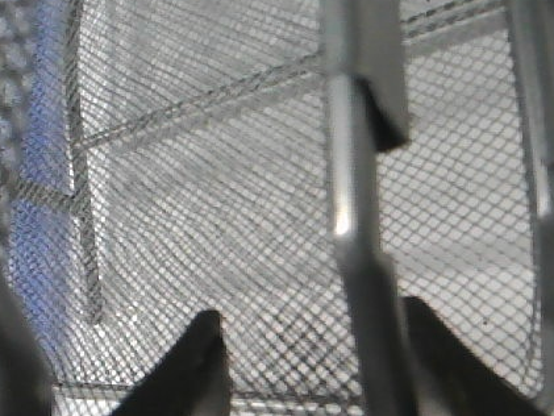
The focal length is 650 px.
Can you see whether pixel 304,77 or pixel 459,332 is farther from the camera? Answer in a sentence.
Pixel 304,77 lies farther out.
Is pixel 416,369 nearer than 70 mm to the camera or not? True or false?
False.
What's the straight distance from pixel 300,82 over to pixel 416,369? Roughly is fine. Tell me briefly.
Around 177 mm, point to point.
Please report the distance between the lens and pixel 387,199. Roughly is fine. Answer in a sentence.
I'd estimate 221 mm.
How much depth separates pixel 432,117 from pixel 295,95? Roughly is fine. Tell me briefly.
Close to 42 mm.
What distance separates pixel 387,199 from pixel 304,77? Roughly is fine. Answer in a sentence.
It comes to 61 mm.
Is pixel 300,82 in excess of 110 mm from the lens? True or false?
True.
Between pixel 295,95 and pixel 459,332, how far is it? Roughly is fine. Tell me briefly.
Around 107 mm.
